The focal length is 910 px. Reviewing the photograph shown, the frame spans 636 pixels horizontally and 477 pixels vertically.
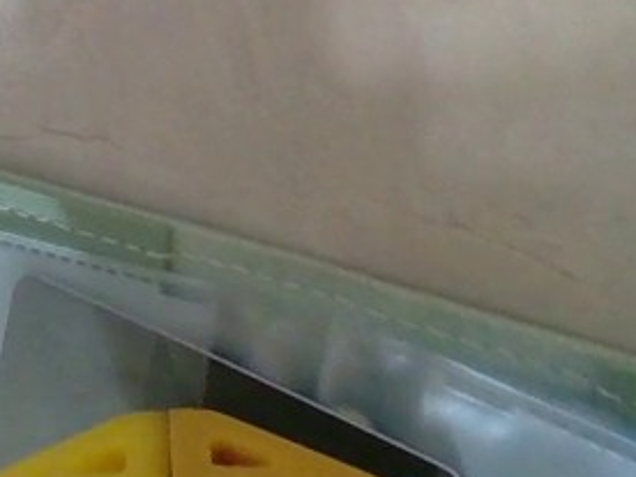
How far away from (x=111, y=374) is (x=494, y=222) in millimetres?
45

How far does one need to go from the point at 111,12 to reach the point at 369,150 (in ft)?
0.107

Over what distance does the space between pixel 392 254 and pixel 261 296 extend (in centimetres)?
1.4

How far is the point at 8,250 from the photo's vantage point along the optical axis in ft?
0.340

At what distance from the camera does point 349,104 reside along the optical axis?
89 mm

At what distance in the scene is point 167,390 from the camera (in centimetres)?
9.9

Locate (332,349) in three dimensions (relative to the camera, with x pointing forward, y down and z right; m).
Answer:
(0.091, 0.010, 0.001)

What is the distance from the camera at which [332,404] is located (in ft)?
0.301

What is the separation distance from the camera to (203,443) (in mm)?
84

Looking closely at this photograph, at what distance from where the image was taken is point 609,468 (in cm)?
8.2

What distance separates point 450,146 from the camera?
0.284ft

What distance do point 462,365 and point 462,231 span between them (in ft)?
0.039

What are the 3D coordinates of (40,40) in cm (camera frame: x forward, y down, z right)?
(10.0, -2.3, -3.2)

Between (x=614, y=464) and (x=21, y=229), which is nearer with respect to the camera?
(x=614, y=464)

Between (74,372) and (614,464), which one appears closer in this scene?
(614,464)

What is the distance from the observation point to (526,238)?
86mm

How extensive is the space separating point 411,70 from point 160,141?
0.029m

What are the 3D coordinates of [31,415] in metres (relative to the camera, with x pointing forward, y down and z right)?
(0.106, 0.021, -0.034)

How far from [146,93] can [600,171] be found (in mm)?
46

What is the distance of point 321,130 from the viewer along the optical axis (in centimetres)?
9.0
